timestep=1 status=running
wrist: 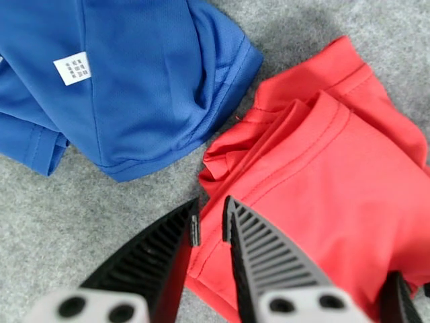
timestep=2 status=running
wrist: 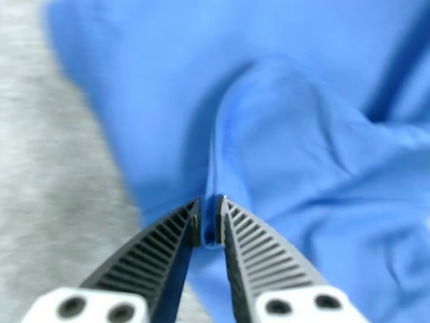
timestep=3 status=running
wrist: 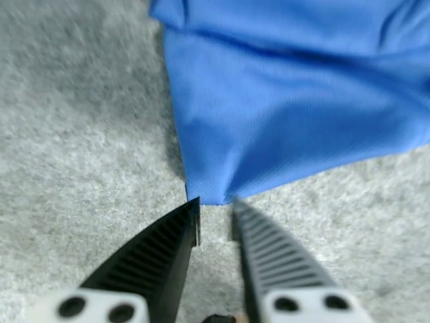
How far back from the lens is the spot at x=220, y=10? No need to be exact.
Around 12 cm.
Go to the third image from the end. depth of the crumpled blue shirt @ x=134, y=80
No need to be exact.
Around 16 cm.
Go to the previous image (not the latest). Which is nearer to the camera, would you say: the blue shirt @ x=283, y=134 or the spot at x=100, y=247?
The blue shirt @ x=283, y=134.
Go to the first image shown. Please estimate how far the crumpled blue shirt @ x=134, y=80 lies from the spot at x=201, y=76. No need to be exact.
Around 4 cm.
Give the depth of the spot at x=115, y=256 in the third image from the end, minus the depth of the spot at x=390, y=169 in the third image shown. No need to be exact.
-6 cm.
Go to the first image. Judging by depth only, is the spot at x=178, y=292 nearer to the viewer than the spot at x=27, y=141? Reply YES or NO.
YES.
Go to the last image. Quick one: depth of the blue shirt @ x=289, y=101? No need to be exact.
Around 14 cm.
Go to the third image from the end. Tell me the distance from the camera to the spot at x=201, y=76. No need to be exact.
Around 16 cm.
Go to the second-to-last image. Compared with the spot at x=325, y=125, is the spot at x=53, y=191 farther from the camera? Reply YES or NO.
YES.
